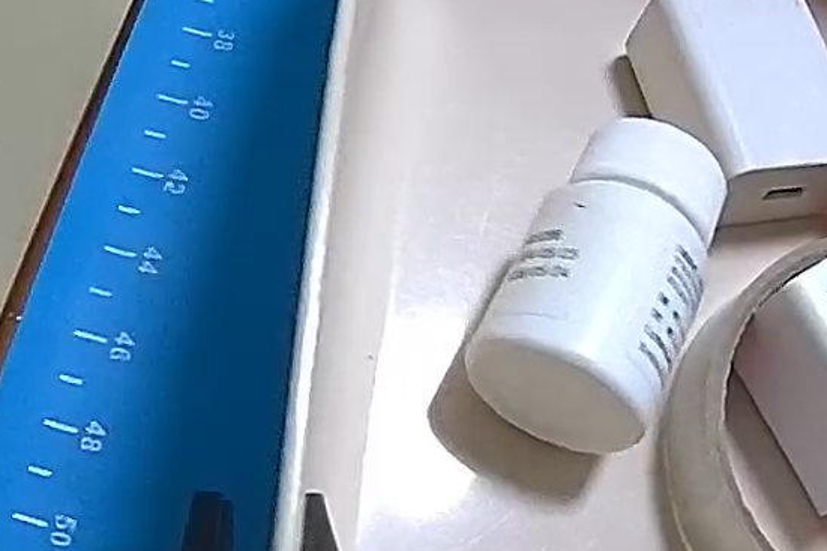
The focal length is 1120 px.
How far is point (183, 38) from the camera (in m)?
0.263
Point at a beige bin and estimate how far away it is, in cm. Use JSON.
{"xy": [375, 114], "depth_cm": 24.3}
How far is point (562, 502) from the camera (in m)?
0.214
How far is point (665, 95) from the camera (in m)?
0.245
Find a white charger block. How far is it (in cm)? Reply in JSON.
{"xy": [751, 99], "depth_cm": 23.0}
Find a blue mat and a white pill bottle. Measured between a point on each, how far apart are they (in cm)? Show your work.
Blue mat: at (165, 204), depth ≈ 24.5 cm
White pill bottle: at (593, 310), depth ≈ 19.4 cm
Gap across the image ≈ 8.3 cm
Depth gap = 24.5 - 19.4 = 5.1 cm
Straight-line distance = sqrt(gap across the image^2 + depth gap^2) = sqrt(8.3^2 + 5.1^2) = 9.7 cm
